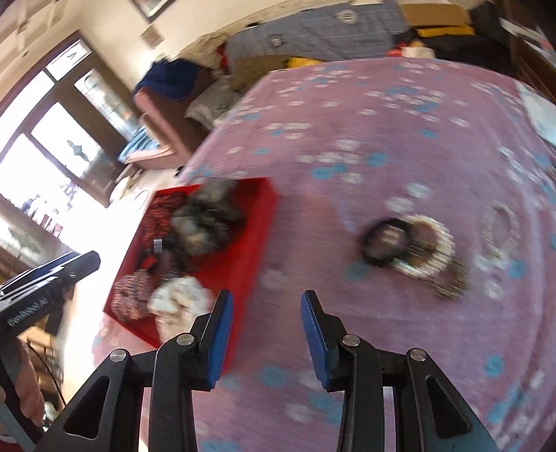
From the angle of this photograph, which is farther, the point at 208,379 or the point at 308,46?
the point at 308,46

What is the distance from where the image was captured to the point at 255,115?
0.47 m

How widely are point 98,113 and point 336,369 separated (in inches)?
151.85

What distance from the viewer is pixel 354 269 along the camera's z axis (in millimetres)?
214

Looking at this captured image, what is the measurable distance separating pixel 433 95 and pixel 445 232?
30.2 centimetres

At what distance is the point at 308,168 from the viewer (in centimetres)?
31.4

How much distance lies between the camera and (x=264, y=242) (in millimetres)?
273

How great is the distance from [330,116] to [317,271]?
28.1 centimetres

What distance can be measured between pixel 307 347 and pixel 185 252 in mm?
181

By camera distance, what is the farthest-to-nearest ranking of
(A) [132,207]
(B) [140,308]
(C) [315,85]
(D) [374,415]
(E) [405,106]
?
(A) [132,207]
(C) [315,85]
(E) [405,106]
(B) [140,308]
(D) [374,415]

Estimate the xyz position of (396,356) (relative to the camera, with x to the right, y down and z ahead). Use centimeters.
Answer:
(4.5, 4.8, 6.8)

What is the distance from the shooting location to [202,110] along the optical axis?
4.877 ft

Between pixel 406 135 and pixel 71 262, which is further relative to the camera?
pixel 406 135

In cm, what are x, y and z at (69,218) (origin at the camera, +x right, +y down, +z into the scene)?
(-374.1, -18.7, 286.0)

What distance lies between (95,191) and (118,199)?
3.952ft

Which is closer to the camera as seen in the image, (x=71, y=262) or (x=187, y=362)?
(x=187, y=362)

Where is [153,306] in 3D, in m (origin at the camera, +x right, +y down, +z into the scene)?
(-0.141, 0.090, 0.221)

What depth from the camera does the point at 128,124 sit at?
2.80 metres

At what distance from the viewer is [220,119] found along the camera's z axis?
4.811 feet

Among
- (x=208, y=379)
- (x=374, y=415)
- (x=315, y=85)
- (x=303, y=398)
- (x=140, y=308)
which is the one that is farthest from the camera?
(x=315, y=85)

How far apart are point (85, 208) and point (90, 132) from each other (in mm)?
1265

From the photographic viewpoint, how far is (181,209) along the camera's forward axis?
29.0cm

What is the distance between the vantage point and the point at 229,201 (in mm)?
268
